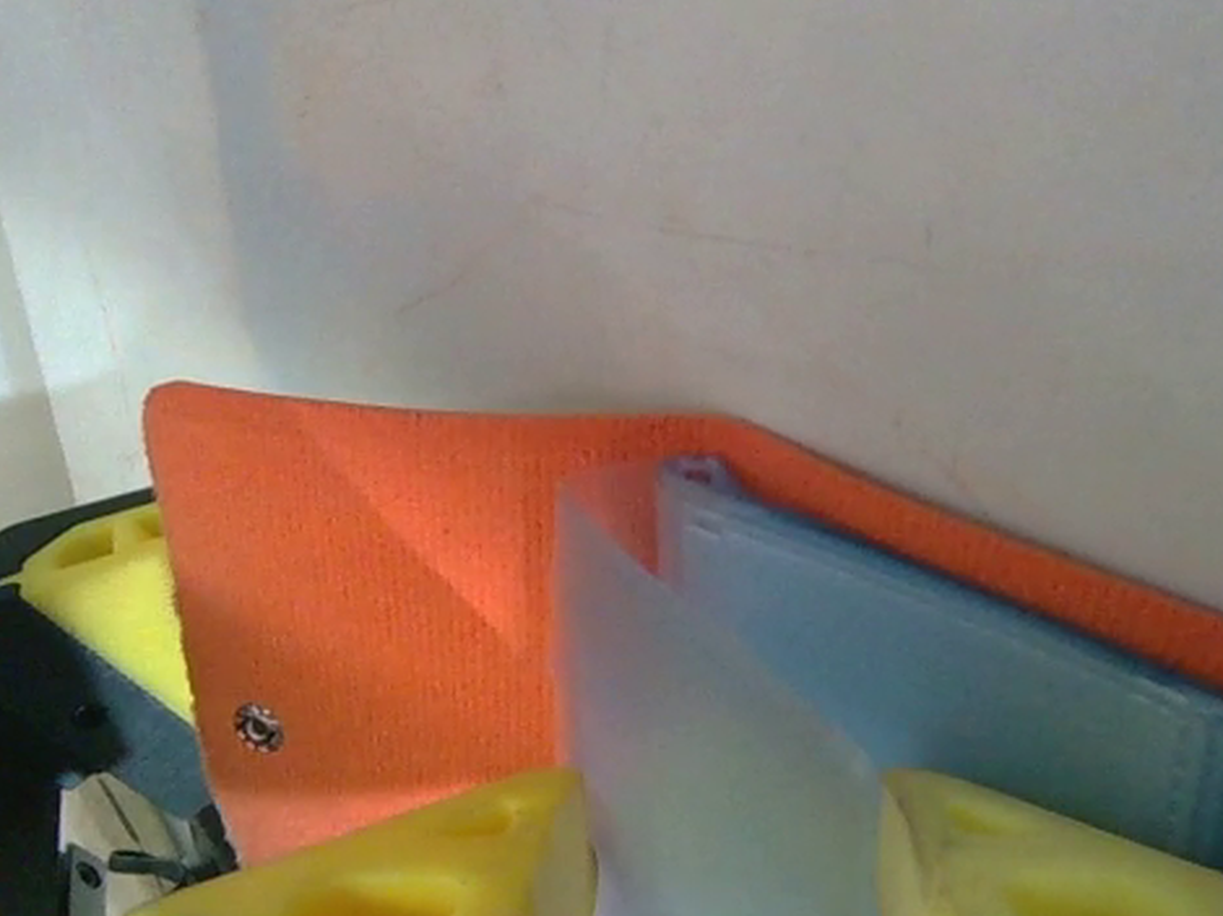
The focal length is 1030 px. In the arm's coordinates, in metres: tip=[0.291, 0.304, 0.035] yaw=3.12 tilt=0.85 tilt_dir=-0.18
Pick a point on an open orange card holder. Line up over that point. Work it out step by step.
Open orange card holder: at (386, 581)
Going straight down, the gripper lands at: (801, 773)
Error right in the picture ≈ -0.060 m
Error up in the picture ≈ 0.003 m
Picture right, in the arm's axes = (cos(yaw), sin(yaw)) = (cos(3.12), sin(3.12)) = (-1.000, 0.022)
Picture up, in the arm's axes = (-sin(yaw), cos(yaw)) = (-0.022, -1.000)
Move = error right · picture right + error up · picture up = -0.060 · (-1.000, 0.022) + 0.003 · (-0.022, -1.000) = (0.060, -0.004) m
New position = tip + move = (0.291, 0.304) + (0.060, -0.004) = (0.351, 0.300) m
Distance to move = √(0.060² + (-0.004)²) = 0.060 m
Already lined up (within 0.02 m)? 0.060 ≥ 0.02, so no
